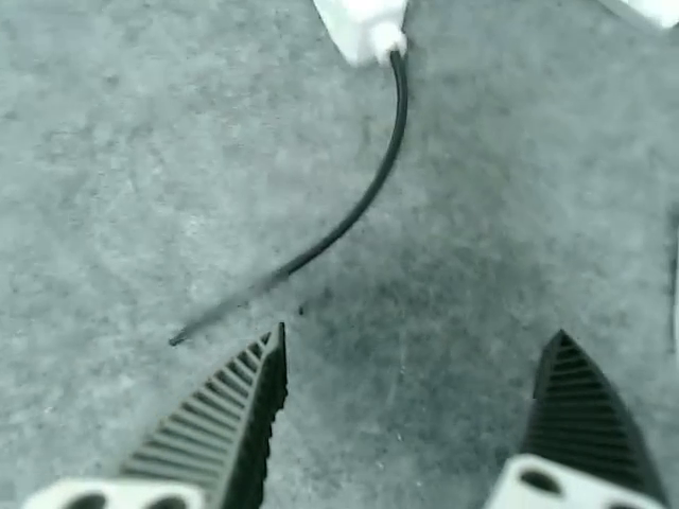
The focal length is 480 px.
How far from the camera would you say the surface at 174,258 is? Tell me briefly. Depth: 0.141 meters.
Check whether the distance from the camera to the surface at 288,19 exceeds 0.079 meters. yes
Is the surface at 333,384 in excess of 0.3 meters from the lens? no
